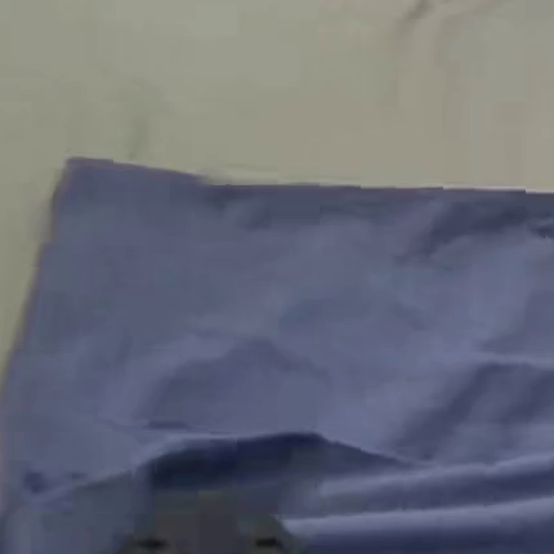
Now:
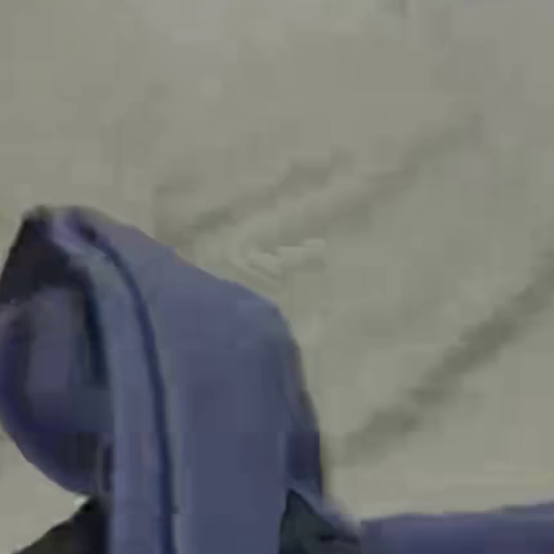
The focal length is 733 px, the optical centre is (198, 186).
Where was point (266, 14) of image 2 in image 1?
[282, 25]
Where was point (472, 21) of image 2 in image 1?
[492, 45]
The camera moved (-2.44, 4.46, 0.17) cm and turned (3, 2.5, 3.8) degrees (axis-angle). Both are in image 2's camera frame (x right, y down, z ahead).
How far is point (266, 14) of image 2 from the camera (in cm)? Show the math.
In image 1: (282, 25)
Lens distortion: small
With the camera's turn undone = (282, 25) rotated by (-3, -2.5, -3.8) degrees = (240, 61)
Disparity in y = 61 - 14 = 47 px
Pixels from centre = 61 - 186 = -125 px
Depth = (focal length * move down - pixels from centre * move ahead) / disparity = (733 * 4.46 - (-125) * 0.17) / 47 = (3269.18 - (-21.25)) / 47 = 3290.43 / 47 = 70.0 cm
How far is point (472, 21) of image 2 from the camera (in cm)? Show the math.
In image 1: (492, 45)
Lens distortion: too large to triangulate
Depth by eye: about 70.0 cm
